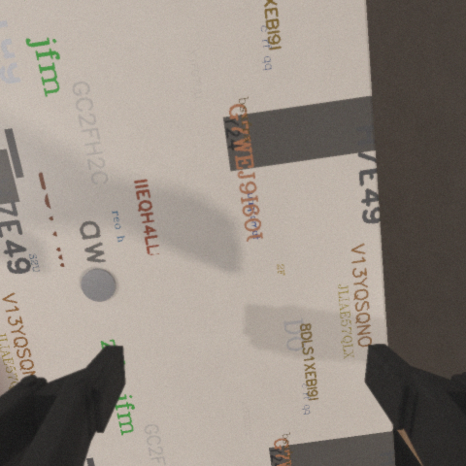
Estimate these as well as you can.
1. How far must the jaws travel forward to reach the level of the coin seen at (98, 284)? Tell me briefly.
Roughly 60 mm.
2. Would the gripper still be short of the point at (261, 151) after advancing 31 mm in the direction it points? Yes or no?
yes
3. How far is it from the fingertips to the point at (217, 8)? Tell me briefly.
I'd put it at 175 mm.
